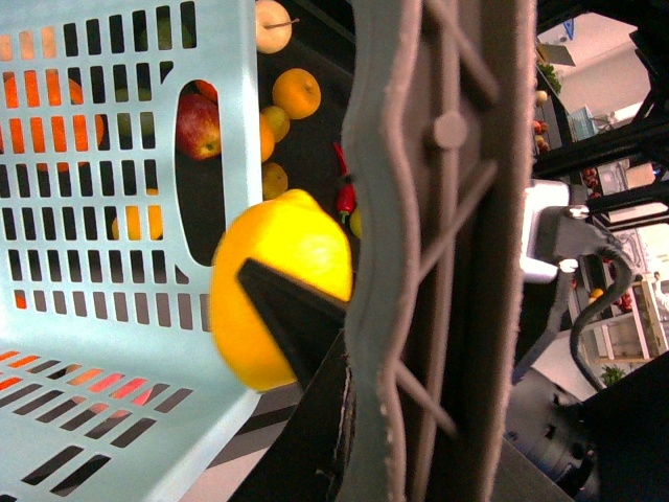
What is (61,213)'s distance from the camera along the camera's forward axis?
0.254 meters

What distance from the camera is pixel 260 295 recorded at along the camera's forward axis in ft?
0.408

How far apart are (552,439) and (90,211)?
28.0 centimetres

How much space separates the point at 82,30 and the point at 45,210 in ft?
0.363

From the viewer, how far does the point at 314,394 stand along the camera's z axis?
7.3 centimetres

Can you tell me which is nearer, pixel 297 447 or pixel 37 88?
pixel 297 447

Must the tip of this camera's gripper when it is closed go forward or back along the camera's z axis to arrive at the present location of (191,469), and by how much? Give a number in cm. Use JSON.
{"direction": "forward", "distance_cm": 8.8}

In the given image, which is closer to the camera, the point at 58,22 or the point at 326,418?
the point at 326,418

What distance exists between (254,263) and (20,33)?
239 mm

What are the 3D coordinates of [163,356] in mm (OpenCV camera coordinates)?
(-105, 62, 256)

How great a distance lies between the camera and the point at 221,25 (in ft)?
0.704

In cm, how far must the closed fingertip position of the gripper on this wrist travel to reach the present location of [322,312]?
1.8

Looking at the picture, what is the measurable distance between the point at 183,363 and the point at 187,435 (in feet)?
0.198

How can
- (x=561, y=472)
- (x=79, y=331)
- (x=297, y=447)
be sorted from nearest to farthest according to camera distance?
(x=297, y=447) → (x=561, y=472) → (x=79, y=331)

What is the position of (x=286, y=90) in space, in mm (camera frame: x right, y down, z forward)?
(-78, -273, 687)

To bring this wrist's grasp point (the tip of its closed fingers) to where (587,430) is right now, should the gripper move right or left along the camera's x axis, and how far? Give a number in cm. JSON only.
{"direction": "right", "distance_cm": 10.8}

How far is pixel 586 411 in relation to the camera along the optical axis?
0.640ft

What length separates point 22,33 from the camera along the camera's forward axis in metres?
0.244

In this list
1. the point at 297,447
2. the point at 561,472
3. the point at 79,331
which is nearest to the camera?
the point at 297,447

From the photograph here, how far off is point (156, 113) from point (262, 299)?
172 mm

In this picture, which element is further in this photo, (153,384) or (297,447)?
(153,384)

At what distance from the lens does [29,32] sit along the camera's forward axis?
0.243 meters

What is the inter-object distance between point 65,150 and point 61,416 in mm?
151

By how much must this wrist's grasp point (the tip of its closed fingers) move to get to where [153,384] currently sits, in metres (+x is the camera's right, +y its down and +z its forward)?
(-0.115, 0.054, 0.142)

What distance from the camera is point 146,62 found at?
0.231 metres

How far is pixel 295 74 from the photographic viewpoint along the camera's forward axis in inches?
27.36

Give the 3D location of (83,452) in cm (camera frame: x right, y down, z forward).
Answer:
(-11.2, 8.7, 18.4)
